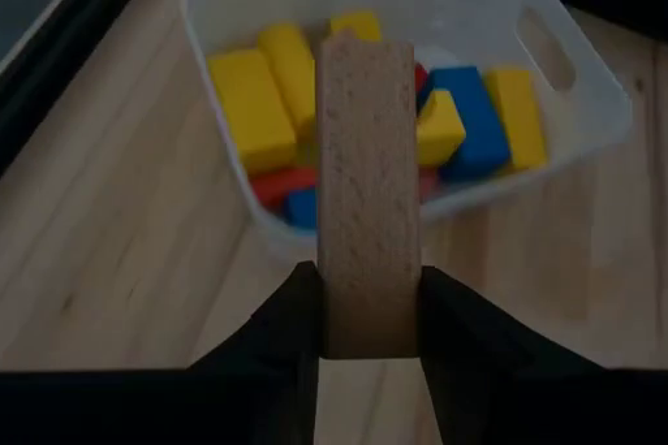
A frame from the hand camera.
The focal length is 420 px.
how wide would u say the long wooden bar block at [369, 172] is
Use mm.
Approximately 21 mm.
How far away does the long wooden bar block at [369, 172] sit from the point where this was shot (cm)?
Approximately 9.0 cm.
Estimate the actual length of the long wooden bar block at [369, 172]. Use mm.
Approximately 70 mm.
